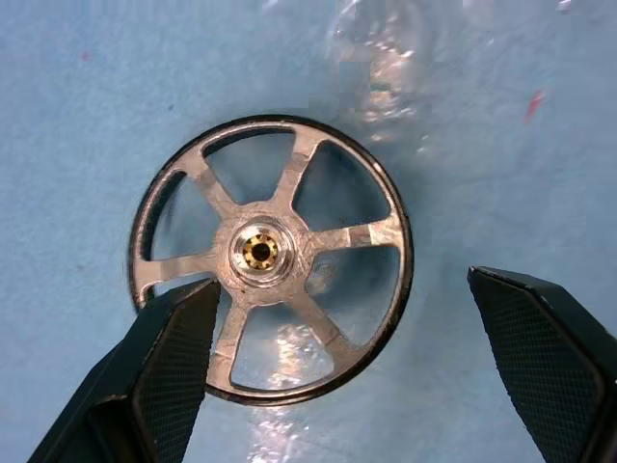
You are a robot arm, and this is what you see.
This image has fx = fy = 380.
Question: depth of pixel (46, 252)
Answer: Somewhere near 137 millimeters.

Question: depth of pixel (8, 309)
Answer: Somewhere near 145 millimeters.

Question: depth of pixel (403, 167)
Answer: Somewhere near 119 millimeters.

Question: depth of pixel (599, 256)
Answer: Somewhere near 119 millimeters.

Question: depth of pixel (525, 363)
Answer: Somewhere near 79 millimeters.

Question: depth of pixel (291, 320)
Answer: Somewhere near 133 millimeters.

